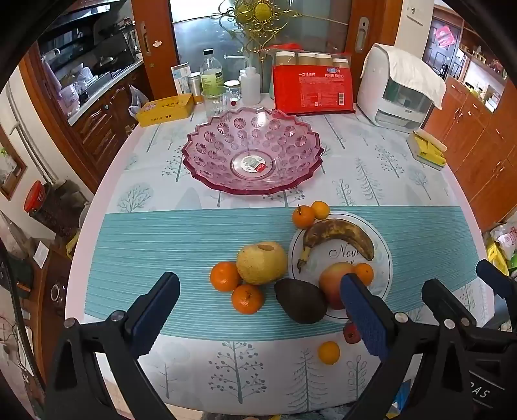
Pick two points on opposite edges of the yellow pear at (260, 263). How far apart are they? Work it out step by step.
Actual size ≈ 6.9 cm
Edges: (237, 269), (286, 257)
Size in pixels = √((286 − 237)² + (269 − 257)²) = 50 px
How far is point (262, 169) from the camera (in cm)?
41.4
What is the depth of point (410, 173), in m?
0.430
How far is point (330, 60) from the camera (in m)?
0.435
